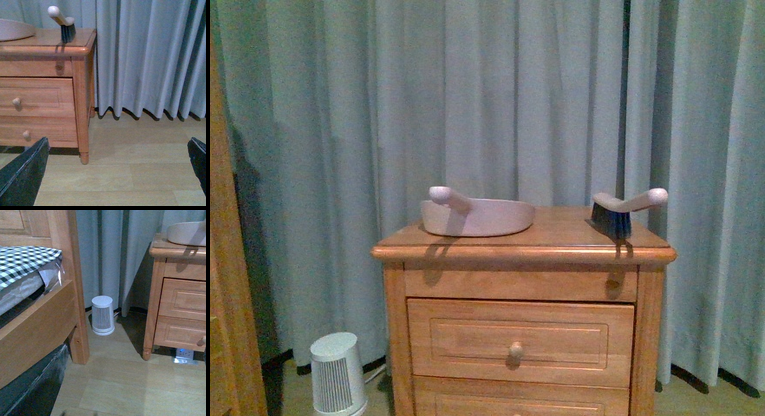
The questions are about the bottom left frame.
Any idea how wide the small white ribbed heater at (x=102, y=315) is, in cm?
11.5
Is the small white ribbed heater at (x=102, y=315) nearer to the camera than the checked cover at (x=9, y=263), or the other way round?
checked cover
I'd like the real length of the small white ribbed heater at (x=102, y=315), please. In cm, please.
21.8
